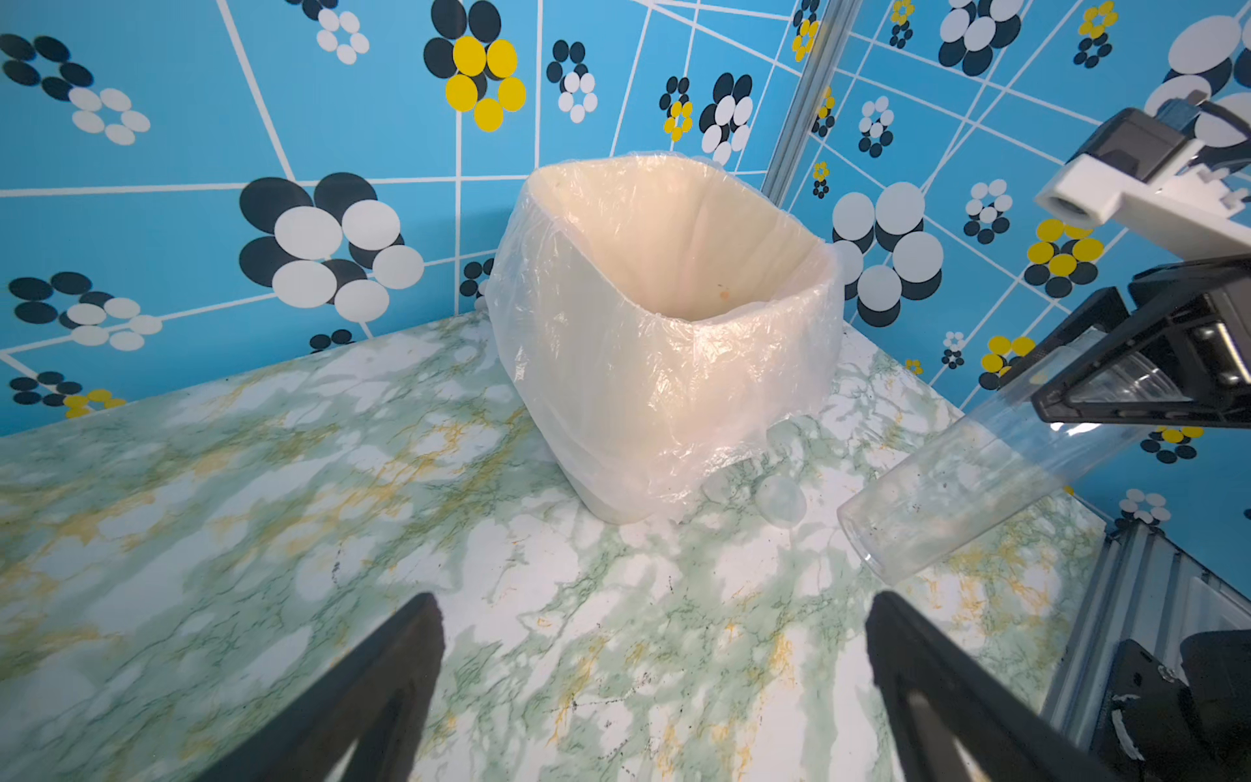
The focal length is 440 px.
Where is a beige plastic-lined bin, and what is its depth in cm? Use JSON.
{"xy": [676, 378], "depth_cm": 25.2}
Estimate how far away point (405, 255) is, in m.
0.53
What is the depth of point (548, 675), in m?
0.35
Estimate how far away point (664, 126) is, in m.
0.65
